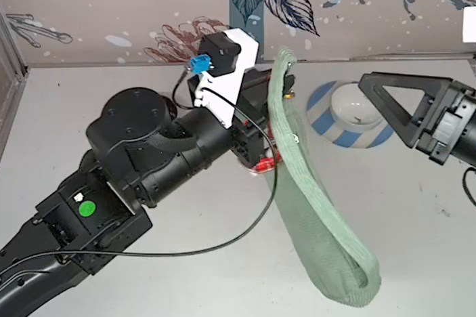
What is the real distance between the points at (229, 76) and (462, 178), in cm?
24.1
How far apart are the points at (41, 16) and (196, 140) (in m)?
0.84
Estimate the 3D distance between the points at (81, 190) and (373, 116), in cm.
76.9
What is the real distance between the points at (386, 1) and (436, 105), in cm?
82.2
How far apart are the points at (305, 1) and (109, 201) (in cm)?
85.8
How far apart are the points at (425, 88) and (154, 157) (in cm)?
24.8
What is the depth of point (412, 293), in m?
0.87
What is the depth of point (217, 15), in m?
1.20
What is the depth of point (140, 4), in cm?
115.7
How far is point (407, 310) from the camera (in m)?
0.85
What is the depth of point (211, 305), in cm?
86.3
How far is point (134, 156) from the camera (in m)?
0.42
